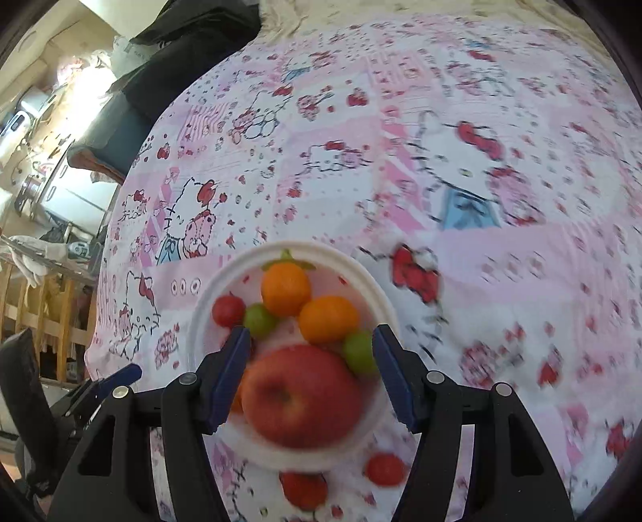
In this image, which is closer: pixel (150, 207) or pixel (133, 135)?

Pixel (150, 207) sits closer.

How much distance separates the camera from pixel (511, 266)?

The depth is 5 inches.

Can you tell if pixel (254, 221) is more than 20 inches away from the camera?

No.

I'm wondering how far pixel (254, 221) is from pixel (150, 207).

Estimated: 8 inches.

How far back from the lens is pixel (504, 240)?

6 inches.

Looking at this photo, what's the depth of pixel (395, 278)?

That's 7 inches.

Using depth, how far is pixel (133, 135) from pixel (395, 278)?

Estimated: 22 inches.

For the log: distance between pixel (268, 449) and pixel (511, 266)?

I get 10 inches.

